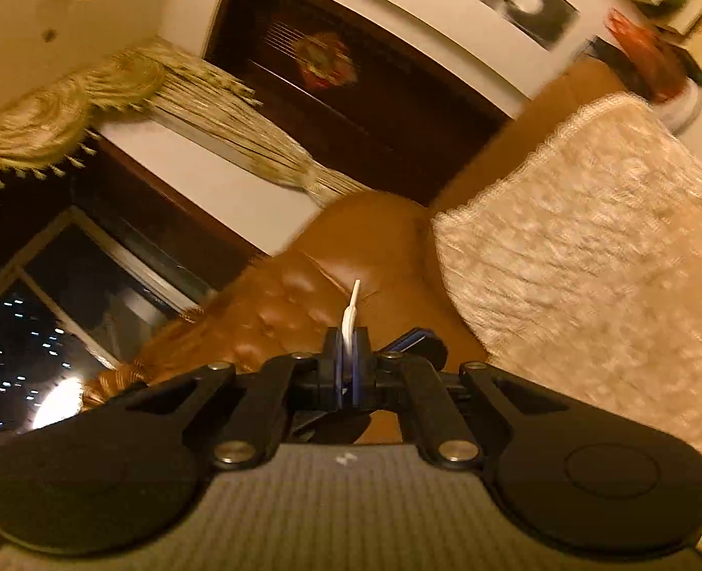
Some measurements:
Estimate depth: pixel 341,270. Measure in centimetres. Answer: 87.2
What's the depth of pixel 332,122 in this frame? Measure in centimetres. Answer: 209.5
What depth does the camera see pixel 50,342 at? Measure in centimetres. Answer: 153.0
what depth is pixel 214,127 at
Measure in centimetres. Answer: 163.2
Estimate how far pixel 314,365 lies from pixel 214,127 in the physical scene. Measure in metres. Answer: 1.829
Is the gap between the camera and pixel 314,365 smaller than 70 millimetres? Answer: nope
